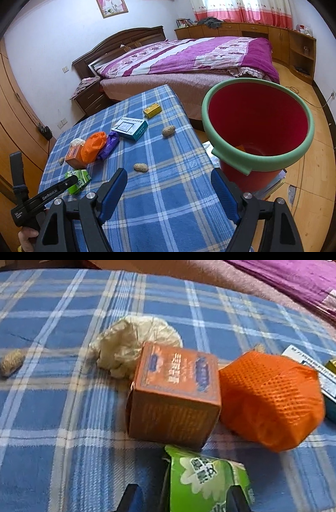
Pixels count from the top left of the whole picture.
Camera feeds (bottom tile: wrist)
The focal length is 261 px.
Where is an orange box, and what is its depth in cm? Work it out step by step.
Pixel: (174, 394)
Opposite edges: (130, 388), (221, 404)
Size in the image = √((221 − 130)² + (404 − 388)²) = 92 px
Real size ≈ 4.8 cm
Distance = focal length × real size ÷ size in the image = 261 × 4.8 ÷ 92 = 13.6 cm
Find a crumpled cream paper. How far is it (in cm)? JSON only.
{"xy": [131, 342], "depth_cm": 17.1}
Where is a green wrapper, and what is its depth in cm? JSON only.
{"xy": [203, 504], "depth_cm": 12.0}
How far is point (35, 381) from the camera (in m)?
0.17
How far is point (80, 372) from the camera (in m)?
0.19
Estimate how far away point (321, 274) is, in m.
0.95
